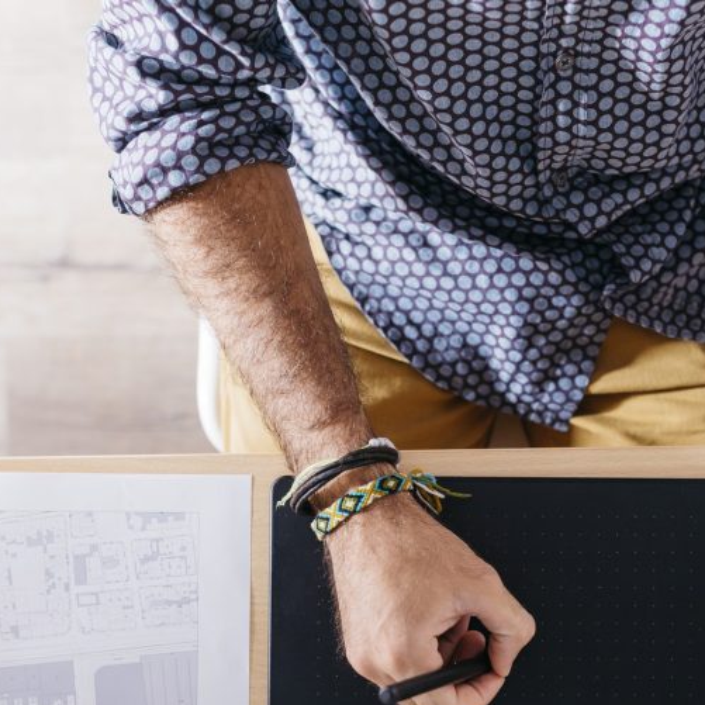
Depth reading at the mustard yellow trousers?
A. 41.4 inches B. 9.4 inches C. 86.7 inches D. 19.7 inches
A.
Range to the woven friendship bracelet at (380, 491)?
A. 50.5 inches B. 22.0 inches C. 33.3 inches
C.
Let's figure out how wide the woven friendship bracelet at (380, 491) is.
0.5 inches.
how long is the woven friendship bracelet at (380, 491) actually, not in the image
A. 3.5 inches B. 2.2 inches
A.
